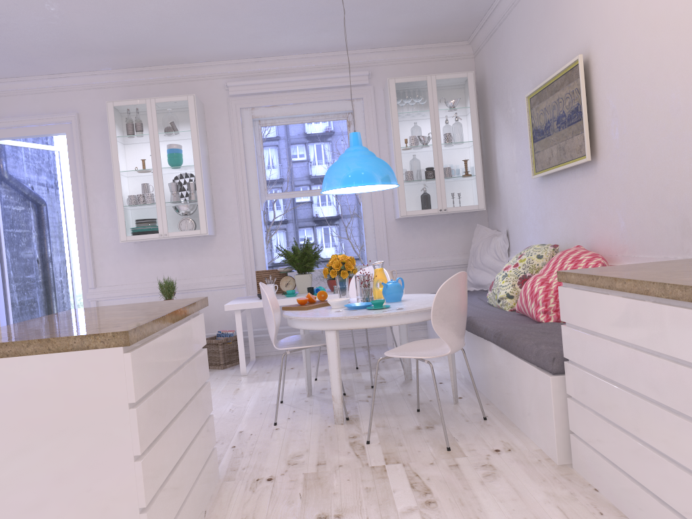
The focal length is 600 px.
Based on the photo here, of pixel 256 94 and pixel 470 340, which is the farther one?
pixel 256 94

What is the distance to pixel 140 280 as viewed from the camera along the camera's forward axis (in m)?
5.97

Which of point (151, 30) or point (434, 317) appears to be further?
point (151, 30)

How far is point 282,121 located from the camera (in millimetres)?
6109

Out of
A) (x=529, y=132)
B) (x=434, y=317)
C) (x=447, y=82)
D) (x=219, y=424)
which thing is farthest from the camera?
(x=447, y=82)

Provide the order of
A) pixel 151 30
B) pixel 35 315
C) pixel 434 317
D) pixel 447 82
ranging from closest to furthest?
1. pixel 434 317
2. pixel 151 30
3. pixel 447 82
4. pixel 35 315

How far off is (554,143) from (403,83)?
200cm

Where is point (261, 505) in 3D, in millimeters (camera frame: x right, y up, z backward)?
(-345, -1008, -2459)

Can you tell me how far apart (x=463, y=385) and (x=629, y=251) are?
1427mm

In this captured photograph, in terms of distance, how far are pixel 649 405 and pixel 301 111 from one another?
189 inches

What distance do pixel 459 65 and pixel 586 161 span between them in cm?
280

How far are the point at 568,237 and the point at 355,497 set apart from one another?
248cm

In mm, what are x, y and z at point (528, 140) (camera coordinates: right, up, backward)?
(1375, 897, -4507)

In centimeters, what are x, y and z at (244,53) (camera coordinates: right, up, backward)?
(-97, 197, -572)

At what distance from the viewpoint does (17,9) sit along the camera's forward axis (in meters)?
4.32

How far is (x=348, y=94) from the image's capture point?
5989mm

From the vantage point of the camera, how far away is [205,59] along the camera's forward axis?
5.78 metres

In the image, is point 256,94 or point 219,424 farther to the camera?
point 256,94

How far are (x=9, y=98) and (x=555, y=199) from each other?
5194 mm

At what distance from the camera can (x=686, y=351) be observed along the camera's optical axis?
1.64 metres

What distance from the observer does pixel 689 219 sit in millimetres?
2724

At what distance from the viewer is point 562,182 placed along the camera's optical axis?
412 centimetres

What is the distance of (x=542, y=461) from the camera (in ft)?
8.68
